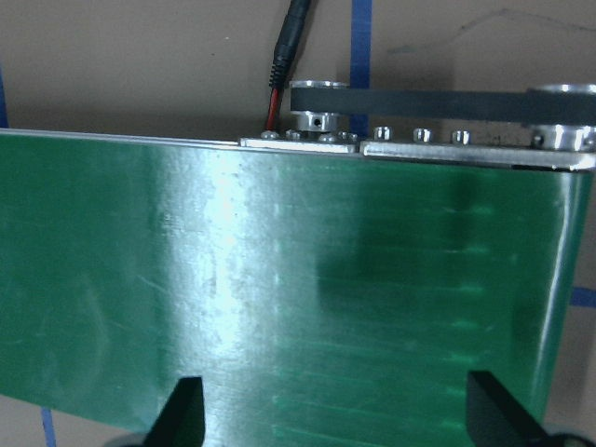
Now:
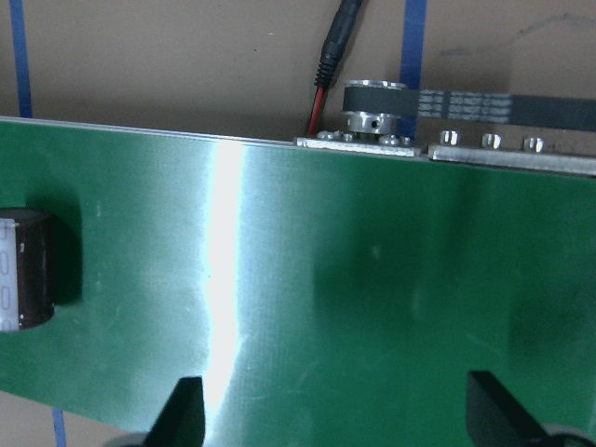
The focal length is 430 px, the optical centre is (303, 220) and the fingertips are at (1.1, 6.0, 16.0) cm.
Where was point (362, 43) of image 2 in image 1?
[313, 44]
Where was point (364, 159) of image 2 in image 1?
[302, 157]
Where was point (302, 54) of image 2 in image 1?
[257, 57]
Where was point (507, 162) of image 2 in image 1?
[432, 155]
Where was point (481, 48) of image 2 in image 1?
[426, 45]
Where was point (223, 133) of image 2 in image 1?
[184, 136]
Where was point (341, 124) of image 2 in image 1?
[293, 123]
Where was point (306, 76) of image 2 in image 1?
[262, 78]
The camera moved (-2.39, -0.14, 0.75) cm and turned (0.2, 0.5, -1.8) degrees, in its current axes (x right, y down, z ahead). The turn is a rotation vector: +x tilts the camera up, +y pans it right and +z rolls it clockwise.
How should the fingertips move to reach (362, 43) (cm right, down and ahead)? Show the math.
Same point in image 1: (313, 44)
Lens distortion: small
Corrected for the turn = (313, 44) rotated by (-0.2, -0.5, 1.8) degrees = (315, 46)
Shift in x = 315 − 362 = -47 px
Pixels from centre = 315 − 303 = 12 px
Depth = (focal length × move right − pixels from centre × move ahead) ÷ shift = (430 × (-2.39) − 12 × 0.75) ÷ (-47) = (-1027.7 − 9) ÷ (-47) = -1036.7 ÷ (-47) = 22.1 cm
Right of the camera = (x − centre x) × depth ÷ focal length = (362 − 303) × 22.1 ÷ 430 = 3.0 cm
Down from the camera = (y − centre y) × depth ÷ focal length = (43 − 220) × 22.1 ÷ 430 = -9.1 cm
From the fingertips = (right, down, depth) − fingertips = (3.0, -9.1, 22.1) − (1.1, 6.0, 16.0) = (1.9, -15.1, 6.1) cm
Between the fingers? no
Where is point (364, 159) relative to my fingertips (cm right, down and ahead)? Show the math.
Same point in image 1: (302, 157)
Lens distortion: small
Corrected for the turn = (302, 157) rotated by (-0.2, -0.5, 1.8) degrees = (300, 158)
Shift in x = 300 − 364 = -64 px
Pixels from centre = 300 − 303 = -3 px
Depth = (focal length × move right − pixels from centre × move ahead) ÷ shift = (430 × (-2.39) − (-3) × 0.75) ÷ (-64) = (-1027.7 − (-2.25)) ÷ (-64) = -1025.45 ÷ (-64) = 16.0 cm
Right of the camera = (x − centre x) × depth ÷ focal length = (364 − 303) × 16.0 ÷ 430 = 2.3 cm
Down from the camera = (y − centre y) × depth ÷ focal length = (159 − 220) × 16.0 ÷ 430 = -2.3 cm
From the fingertips = (right, down, depth) − fingertips = (2.3, -2.3, 16.0) − (1.1, 6.0, 16.0) = (1.2, -8.3, 0.0) cm
Between the fingers? no
